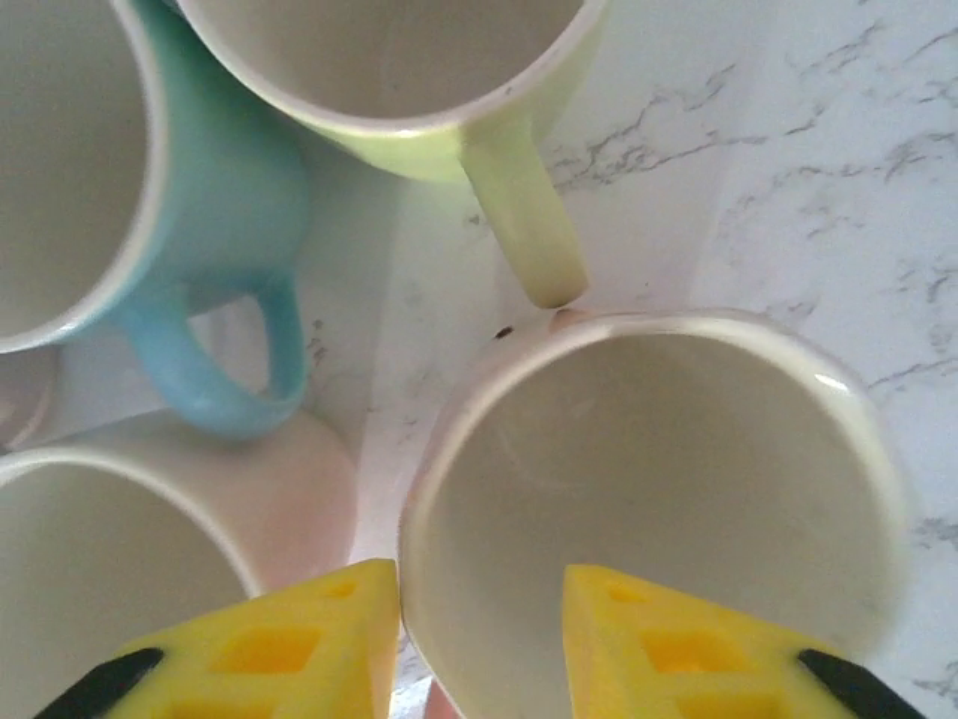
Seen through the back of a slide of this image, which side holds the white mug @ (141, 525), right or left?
Right
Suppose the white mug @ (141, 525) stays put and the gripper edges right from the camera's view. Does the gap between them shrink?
No
